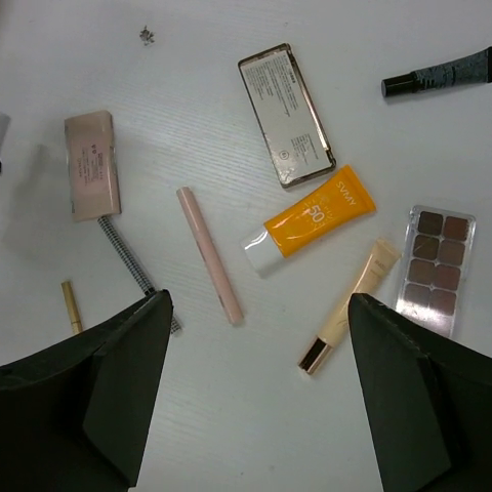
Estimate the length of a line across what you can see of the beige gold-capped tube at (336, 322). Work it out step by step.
Actual size ≈ 12.5 cm
Edge pixels: (303, 369), (391, 244)
Size in pixels = √((391 − 303)² + (369 − 244)²) = 153 px
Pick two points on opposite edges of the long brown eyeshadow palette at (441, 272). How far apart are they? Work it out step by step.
Actual size ≈ 5.0 cm
Edge pixels: (402, 265), (464, 277)
Size in pixels = √((464 − 402)² + (277 − 265)²) = 63 px
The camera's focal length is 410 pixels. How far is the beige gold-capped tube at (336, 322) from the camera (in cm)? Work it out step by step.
Distance from the camera = focal length × actual size / size in pixels = 410 × 12.5 / 153 = 33.5 cm
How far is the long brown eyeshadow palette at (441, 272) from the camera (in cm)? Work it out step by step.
Distance from the camera = focal length × actual size / size in pixels = 410 × 5.0 / 63 = 32.5 cm
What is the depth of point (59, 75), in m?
0.407
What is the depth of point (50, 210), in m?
0.388
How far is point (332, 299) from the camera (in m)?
0.341
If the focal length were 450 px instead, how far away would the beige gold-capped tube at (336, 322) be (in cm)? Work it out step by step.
Distance from the camera = focal length × actual size / size in pixels = 450 × 12.5 / 153 = 36.8 cm
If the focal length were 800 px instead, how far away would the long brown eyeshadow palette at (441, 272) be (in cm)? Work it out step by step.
Distance from the camera = focal length × actual size / size in pixels = 800 × 5.0 / 63 = 63.5 cm
